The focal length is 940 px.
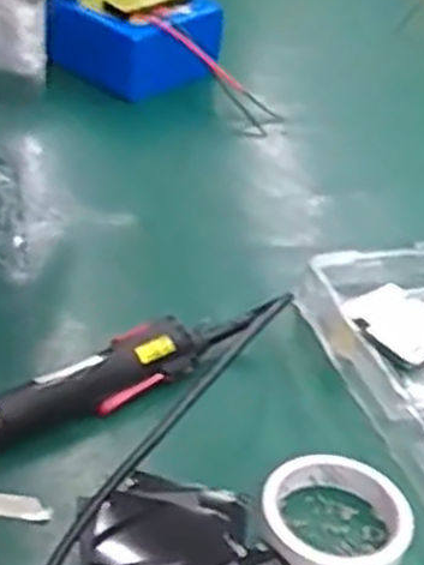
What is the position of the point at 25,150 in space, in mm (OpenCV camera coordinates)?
(-186, -130, 956)

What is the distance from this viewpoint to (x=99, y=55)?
103.4 centimetres

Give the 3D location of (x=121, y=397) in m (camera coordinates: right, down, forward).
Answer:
(-0.063, 0.081, 0.659)

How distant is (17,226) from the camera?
32.81 inches

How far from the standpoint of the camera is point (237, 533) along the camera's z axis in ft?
1.89

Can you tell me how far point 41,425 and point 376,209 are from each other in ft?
1.51

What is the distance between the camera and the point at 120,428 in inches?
26.59

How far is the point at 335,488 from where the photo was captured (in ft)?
2.04

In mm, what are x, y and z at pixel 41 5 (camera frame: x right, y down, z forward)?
(-189, -301, 1079)

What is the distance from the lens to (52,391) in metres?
0.63

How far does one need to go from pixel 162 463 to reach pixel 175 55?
511mm

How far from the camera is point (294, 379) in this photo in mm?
735

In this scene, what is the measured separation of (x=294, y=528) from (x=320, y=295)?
0.22 meters

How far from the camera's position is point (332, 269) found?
0.78m

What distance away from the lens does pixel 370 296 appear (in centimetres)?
79.4
